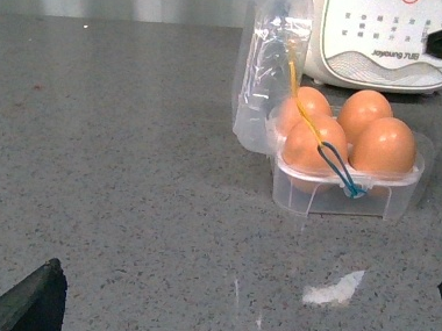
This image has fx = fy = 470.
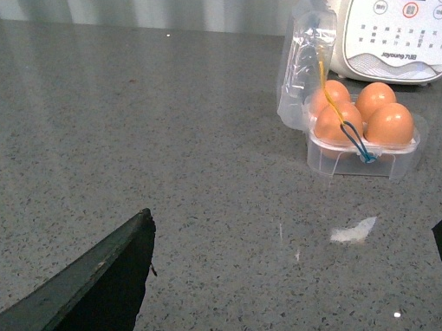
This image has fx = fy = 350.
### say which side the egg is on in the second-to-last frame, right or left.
Right

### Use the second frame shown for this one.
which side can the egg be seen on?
Right

